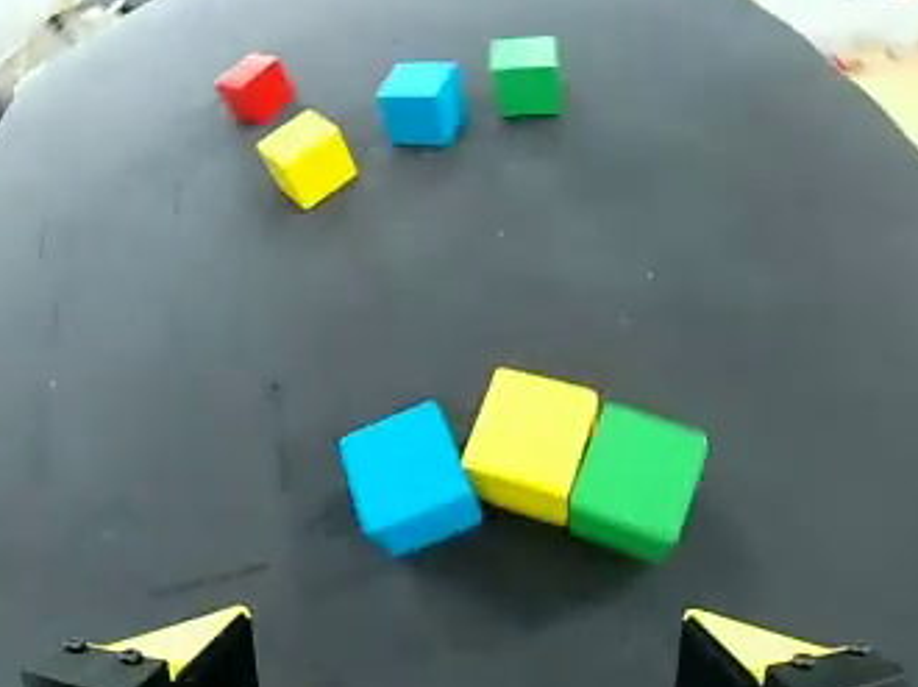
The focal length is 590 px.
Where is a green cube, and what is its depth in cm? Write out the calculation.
Pixel: (638, 479)
Edges: (582, 465), (691, 501)
Size in pixels = √((691 − 582)² + (501 − 465)²) = 115 px
Actual size ≈ 3.0 cm
Distance = focal length × actual size / size in pixels = 590 × 3.0 / 115 = 15.4 cm
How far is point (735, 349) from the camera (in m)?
0.19
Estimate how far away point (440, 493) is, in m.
0.15
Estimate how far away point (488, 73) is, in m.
0.28
